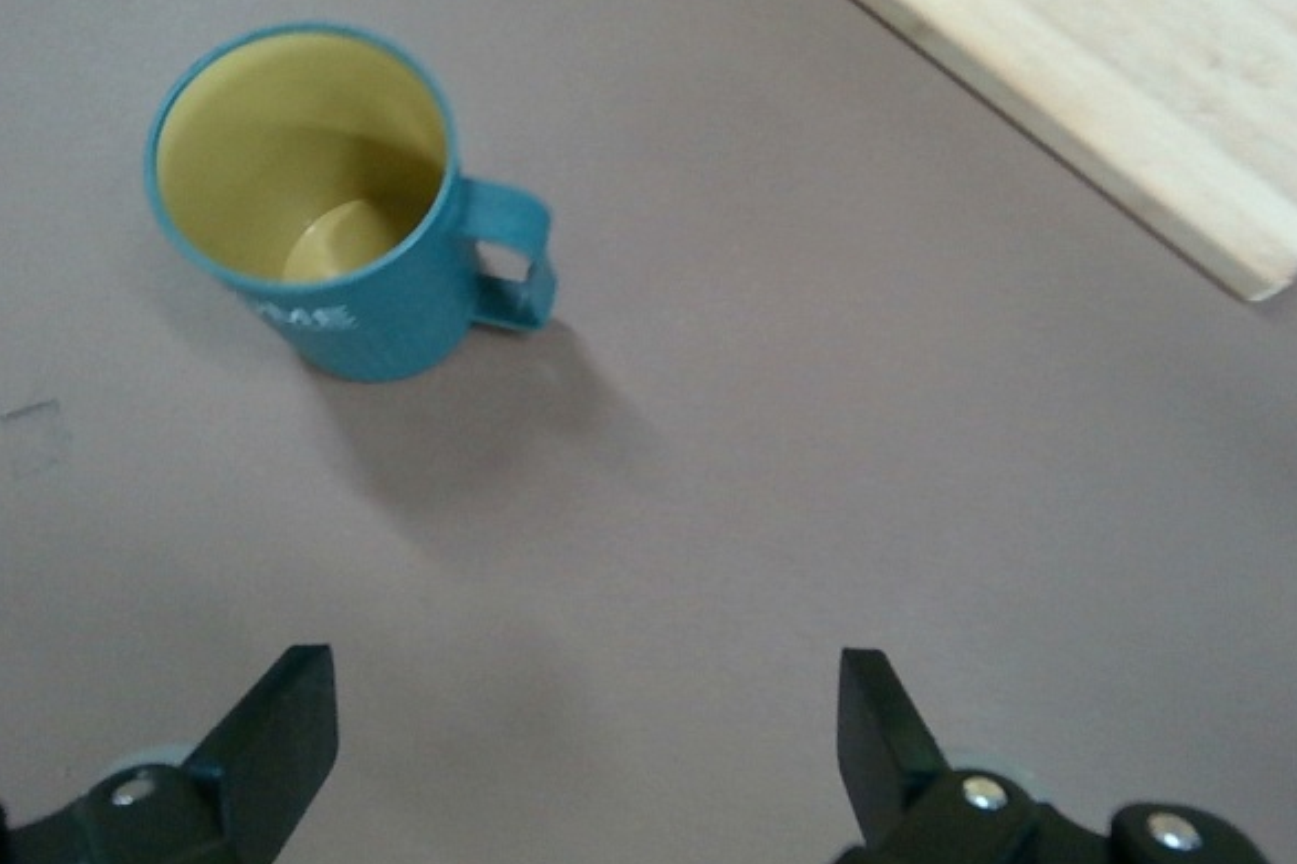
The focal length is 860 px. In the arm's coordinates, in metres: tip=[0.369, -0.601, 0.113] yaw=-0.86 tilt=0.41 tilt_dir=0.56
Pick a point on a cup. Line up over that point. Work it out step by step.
Cup: pixel (325, 197)
Spot straight below the gripper: (588, 679)
Error right in the picture ≈ -0.098 m
Error up in the picture ≈ 0.170 m
Picture right, in the arm's axes = (cos(yaw), sin(yaw)) = (cos(-0.86), sin(-0.86)) = (0.652, -0.758)
Picture up, in the arm's axes = (-sin(yaw), cos(yaw)) = (0.758, 0.652)
Move = error right × picture right + error up × picture up = -0.098 × (0.652, -0.758) + 0.170 × (0.758, 0.652) = (0.065, 0.185) m
New position = tip + move = (0.369, -0.601) + (0.065, 0.185) = (0.434, -0.416) m
Length of the move = √(0.065² + 0.185²) = 0.196 m
Lined up to begin with (within 0.02 m)? 0.196 ≥ 0.02, so no
